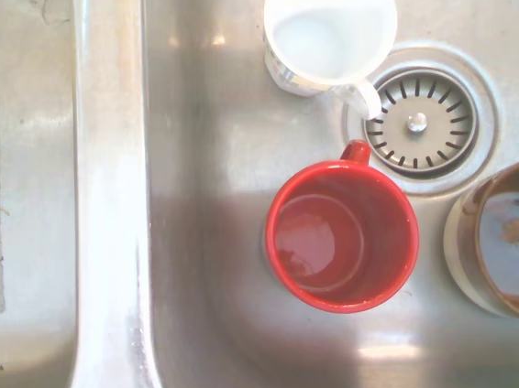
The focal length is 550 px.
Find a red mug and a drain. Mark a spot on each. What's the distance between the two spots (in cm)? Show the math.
Red mug: at (341, 236), depth ≈ 42.2 cm
Drain: at (418, 123), depth ≈ 43.4 cm
Difference across the image ≈ 10.8 cm
Depth difference = 43.4 - 42.2 = 1.2 cm
Straight-line distance = √(difference across the image² + depth difference²) = √(10.8² + 1.2²) = 10.9 cm
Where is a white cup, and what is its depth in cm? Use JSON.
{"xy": [329, 28], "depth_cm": 41.6}
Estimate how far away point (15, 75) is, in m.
0.432
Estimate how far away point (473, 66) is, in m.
0.436
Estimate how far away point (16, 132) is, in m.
0.430
